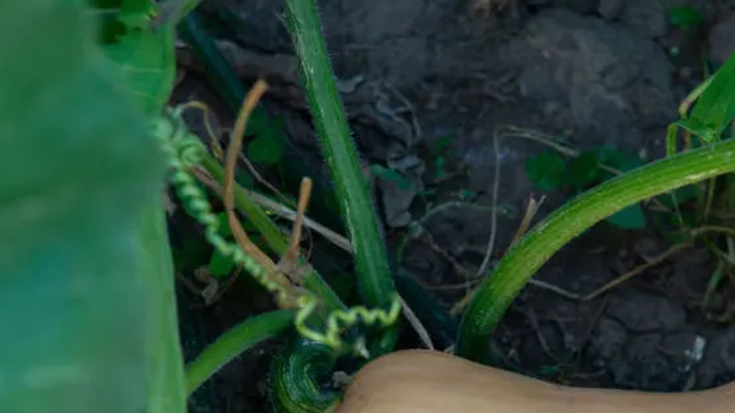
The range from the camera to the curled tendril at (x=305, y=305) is 59.3 cm.
